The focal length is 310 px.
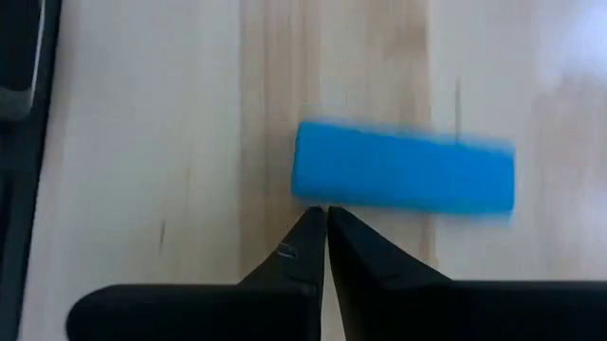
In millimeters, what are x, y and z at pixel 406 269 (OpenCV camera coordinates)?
(21, 21, 63)

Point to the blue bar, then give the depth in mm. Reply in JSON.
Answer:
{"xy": [403, 180], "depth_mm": 97}

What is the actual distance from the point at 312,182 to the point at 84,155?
7.8cm

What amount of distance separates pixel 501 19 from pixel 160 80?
0.136 meters

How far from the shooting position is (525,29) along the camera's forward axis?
125 mm

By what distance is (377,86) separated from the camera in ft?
0.382

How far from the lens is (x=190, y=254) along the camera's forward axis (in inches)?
4.07

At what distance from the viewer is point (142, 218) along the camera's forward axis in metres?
0.103

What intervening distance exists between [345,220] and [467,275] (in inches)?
2.17

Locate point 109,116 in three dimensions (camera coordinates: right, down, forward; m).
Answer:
(-0.067, -0.018, 0.107)

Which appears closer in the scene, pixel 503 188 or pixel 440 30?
pixel 503 188

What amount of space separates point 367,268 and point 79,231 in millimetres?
95

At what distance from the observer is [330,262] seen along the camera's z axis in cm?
9.6

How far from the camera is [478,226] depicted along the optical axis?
4.44 inches

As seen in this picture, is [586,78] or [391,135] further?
[586,78]

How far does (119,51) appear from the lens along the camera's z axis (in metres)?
0.110

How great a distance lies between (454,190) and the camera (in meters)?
0.098
